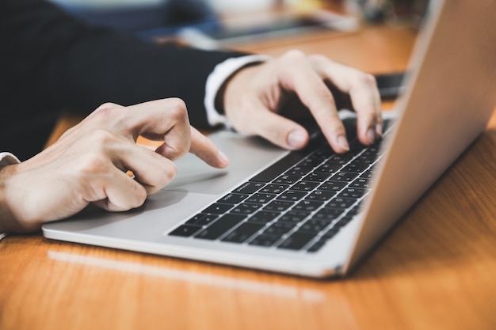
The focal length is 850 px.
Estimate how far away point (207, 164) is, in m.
0.783
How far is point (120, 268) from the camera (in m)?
0.636
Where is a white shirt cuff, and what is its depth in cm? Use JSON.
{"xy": [220, 80], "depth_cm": 96.8}
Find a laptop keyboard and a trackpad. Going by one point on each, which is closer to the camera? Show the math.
Laptop keyboard: at (291, 199), depth ≈ 68.5 cm
Trackpad: at (230, 176), depth ≈ 77.0 cm
Depths: 68.5 < 77.0
Closer to the camera: laptop keyboard
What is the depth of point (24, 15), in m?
1.166
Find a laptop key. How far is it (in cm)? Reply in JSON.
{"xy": [243, 232], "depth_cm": 63.5}
